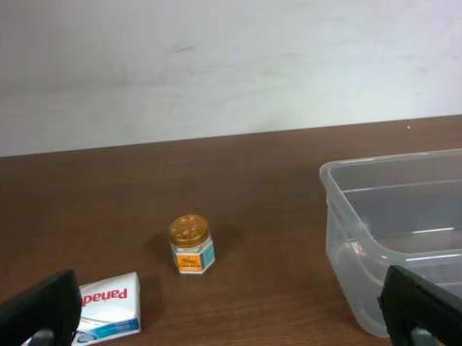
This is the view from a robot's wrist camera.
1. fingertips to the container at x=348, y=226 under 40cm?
Yes.
